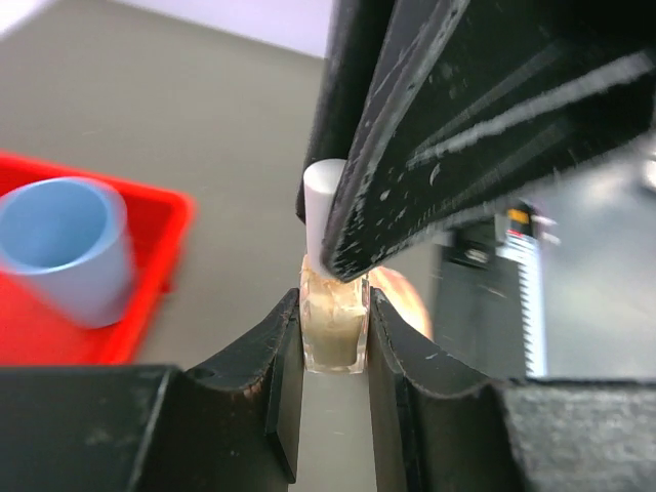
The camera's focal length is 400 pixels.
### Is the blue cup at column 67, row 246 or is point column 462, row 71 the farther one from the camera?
blue cup at column 67, row 246

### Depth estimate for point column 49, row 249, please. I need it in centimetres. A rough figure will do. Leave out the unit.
35

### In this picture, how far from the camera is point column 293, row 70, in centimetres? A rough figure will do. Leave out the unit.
67

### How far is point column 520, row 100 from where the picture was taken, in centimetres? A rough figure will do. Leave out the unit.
8

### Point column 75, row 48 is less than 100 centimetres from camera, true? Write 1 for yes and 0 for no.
1

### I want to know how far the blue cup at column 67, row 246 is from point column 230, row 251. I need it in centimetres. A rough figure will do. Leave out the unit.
16

